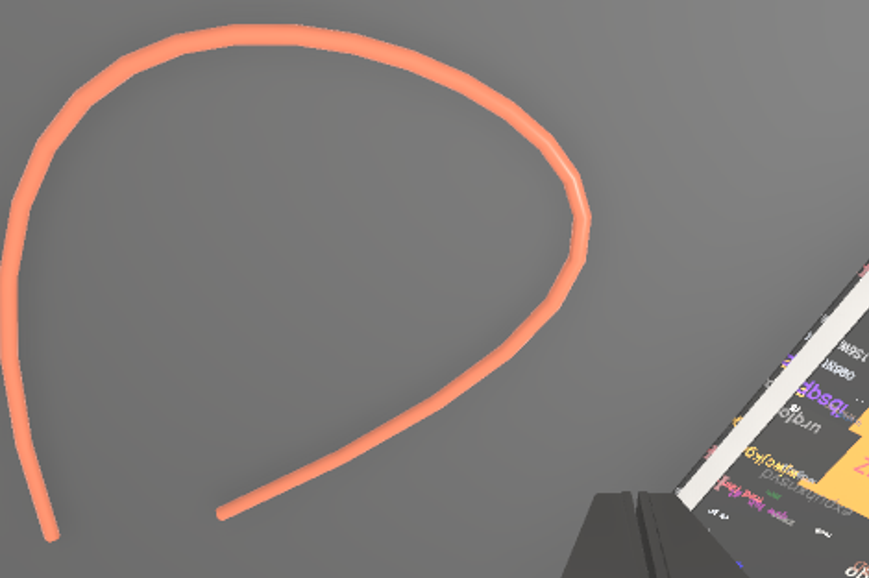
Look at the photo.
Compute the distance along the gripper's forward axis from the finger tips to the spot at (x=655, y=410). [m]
0.131 m.

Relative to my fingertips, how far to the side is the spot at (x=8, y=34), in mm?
Left: 138 mm.

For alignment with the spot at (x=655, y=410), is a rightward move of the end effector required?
Yes.

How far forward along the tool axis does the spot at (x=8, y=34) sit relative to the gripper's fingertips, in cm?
13.7 cm.

